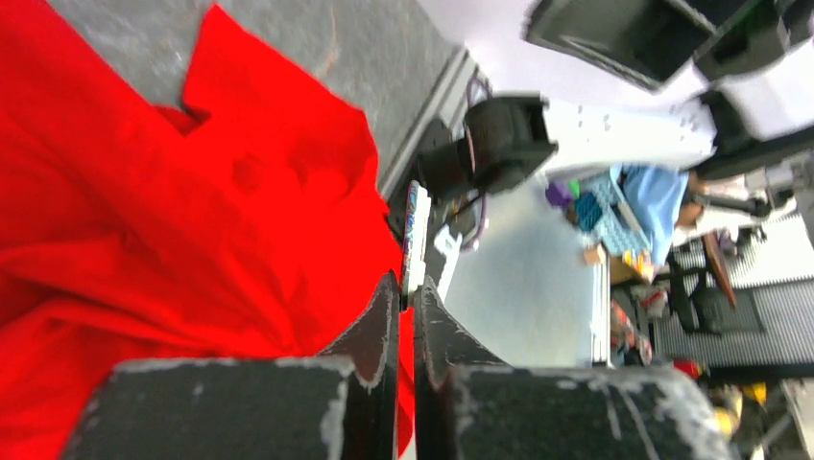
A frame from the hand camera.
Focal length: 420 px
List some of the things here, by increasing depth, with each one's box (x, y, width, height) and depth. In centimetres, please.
- red cloth: [0, 0, 401, 459]; 23.5 cm
- blue basket: [581, 172, 70, 84]; 85.2 cm
- black office chair: [666, 252, 57, 84]; 334.0 cm

